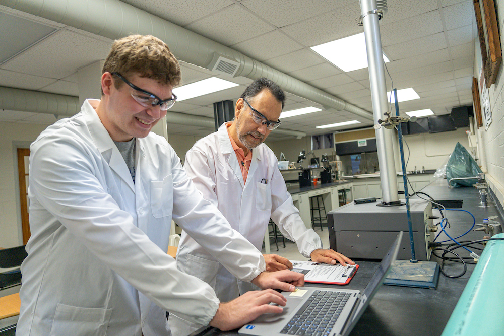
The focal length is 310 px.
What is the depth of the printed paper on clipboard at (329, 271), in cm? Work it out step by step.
Endpoints: (291, 269), (354, 273)
Actual size ~ 22.4 cm
Apparent size = sqrt((354 - 291)**2 + (273 - 269)**2) = 63 px
Depth = focal length * actual size / apparent size = 310 * 22.4 / 63 = 110.2 cm
